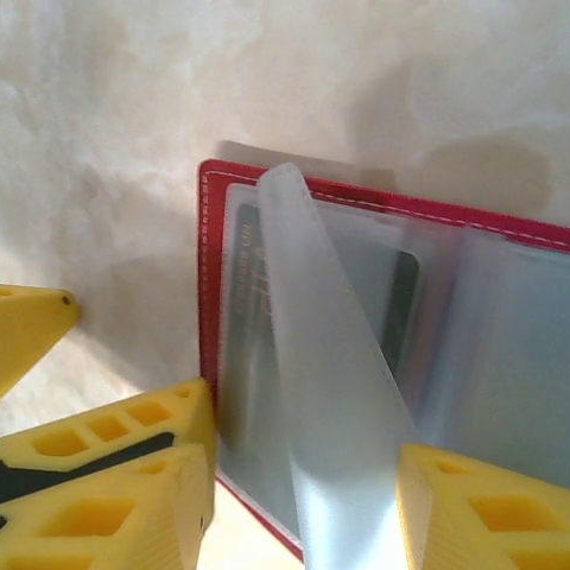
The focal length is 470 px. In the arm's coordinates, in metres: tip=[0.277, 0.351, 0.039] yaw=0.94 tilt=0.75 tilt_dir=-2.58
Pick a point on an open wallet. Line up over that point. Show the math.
Open wallet: at (210, 297)
Going straight down, the gripper lands at: (303, 466)
Gap right in the image ≈ -0.057 m
Gap up in the image ≈ 0.023 m
Image right, in the arm's axes = (cos(yaw), sin(yaw)) = (cos(0.94), sin(0.94)) = (0.590, 0.808)
Image up, in the arm's axes = (-sin(yaw), cos(yaw)) = (-0.808, 0.590)
Move = gap right × image right + gap up × image up = -0.057 × (0.590, 0.808) + 0.023 × (-0.808, 0.590) = (-0.052, -0.032) m
Target = tip + move = (0.277, 0.351) + (-0.052, -0.032) = (0.225, 0.319) m
Distance to move = √((-0.052)² + (-0.032)²) = 0.061 m
Already lined up (within 0.02 m)? 0.061 ≥ 0.02, so no
